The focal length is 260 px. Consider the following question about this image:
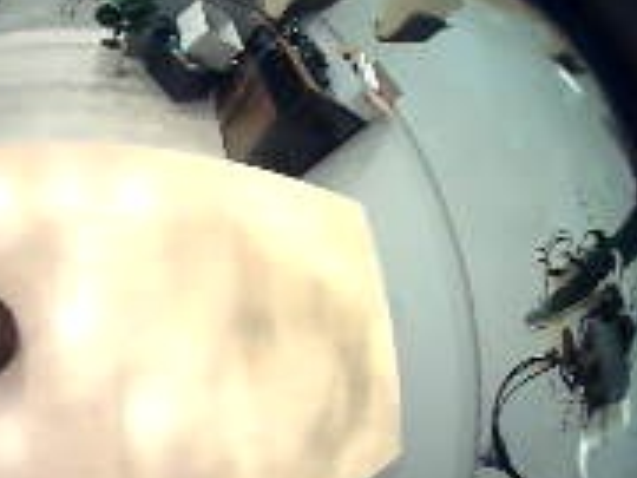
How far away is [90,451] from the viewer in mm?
163

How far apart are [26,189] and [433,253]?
1.296 metres

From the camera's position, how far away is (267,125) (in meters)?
1.339

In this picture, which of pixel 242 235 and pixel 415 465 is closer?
pixel 242 235

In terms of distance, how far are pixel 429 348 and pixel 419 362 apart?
0.257 feet

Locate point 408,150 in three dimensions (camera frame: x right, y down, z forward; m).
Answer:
(0.432, -0.418, 1.314)

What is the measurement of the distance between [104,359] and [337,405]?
0.474 m

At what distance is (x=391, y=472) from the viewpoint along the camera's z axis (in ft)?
3.321

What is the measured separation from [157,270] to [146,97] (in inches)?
63.70

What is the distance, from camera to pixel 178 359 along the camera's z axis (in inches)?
12.16

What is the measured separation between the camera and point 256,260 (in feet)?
1.622

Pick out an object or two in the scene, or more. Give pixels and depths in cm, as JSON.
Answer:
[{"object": "counter", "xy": [164, 362], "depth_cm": 29.1}]

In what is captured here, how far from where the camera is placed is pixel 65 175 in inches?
11.76

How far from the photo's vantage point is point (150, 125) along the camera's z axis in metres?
1.327

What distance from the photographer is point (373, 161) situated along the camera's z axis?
4.728 feet

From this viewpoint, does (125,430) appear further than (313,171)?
No

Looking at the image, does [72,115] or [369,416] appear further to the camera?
[72,115]

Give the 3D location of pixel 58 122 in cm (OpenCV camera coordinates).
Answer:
(-117.0, -75.1, 93.9)
